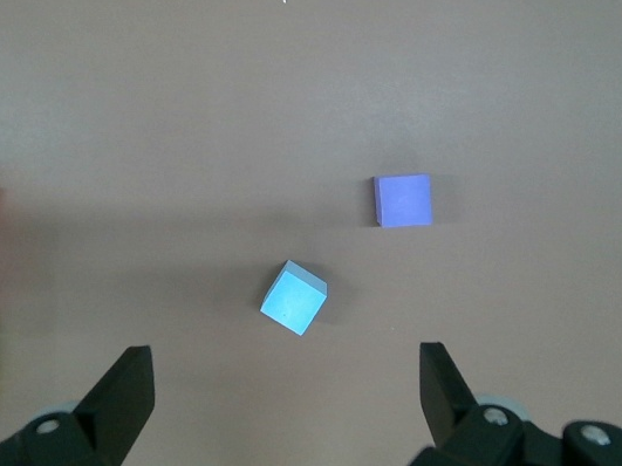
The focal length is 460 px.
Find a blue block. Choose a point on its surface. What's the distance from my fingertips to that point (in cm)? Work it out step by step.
Where the fingertips would meet: at (286, 351), depth ≈ 16.4 cm
Blue block: at (296, 295), depth ≈ 54.5 cm
Ahead = object depth - fingertip depth = 54.5 - 16.4 = 38.1 cm
Right of the fingertips ≈ -1.3 cm
Down from the fingertips ≈ 7.1 cm
Total distance = sqrt(ahead^2 + right^2 + down^2) = sqrt(38.1^2 + (-1.3)^2 + 7.1^2) = 38.8 cm
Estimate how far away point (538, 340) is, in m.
0.605
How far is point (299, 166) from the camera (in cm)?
59.5
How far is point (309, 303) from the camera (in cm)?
54.6
